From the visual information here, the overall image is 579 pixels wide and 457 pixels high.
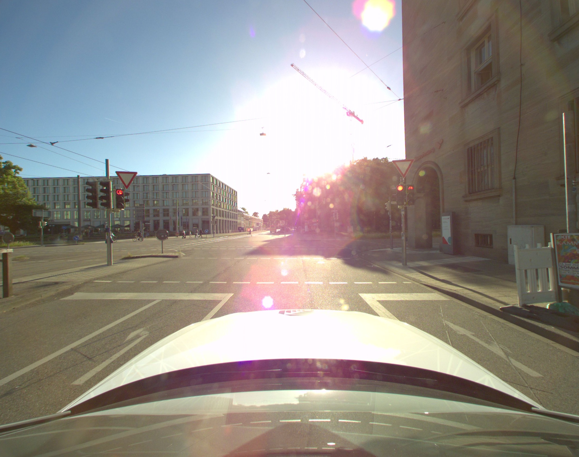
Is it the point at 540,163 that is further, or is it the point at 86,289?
the point at 540,163

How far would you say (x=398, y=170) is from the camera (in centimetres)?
832

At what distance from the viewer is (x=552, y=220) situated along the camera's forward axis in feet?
20.6

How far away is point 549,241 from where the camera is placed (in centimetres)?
363

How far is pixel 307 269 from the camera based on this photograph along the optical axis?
8233 mm

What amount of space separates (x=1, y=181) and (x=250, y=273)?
60902mm

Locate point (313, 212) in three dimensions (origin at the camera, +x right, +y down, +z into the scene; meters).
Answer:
(4.18, -3.08, 46.59)

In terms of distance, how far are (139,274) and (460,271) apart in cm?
1056

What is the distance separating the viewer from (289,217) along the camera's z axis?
251ft

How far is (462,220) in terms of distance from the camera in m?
9.65

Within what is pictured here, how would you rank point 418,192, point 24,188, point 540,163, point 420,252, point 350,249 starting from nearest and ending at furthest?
point 540,163 < point 420,252 < point 418,192 < point 350,249 < point 24,188

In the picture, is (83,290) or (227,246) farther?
(227,246)

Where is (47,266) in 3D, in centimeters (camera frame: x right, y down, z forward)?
(-1125, 177, 990)

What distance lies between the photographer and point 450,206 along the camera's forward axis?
10.4 m

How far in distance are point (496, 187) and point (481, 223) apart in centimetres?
150

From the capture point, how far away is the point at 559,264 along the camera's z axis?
3580 mm

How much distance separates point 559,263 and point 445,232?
7269 mm

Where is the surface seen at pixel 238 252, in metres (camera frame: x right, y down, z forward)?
(-3.56, 1.63, 14.06)

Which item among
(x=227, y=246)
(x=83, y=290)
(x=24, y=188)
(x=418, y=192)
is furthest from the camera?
(x=24, y=188)

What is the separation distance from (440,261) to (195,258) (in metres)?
11.4

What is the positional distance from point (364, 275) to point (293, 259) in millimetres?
4498

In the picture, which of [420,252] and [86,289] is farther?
[420,252]

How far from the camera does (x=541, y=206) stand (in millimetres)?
6550
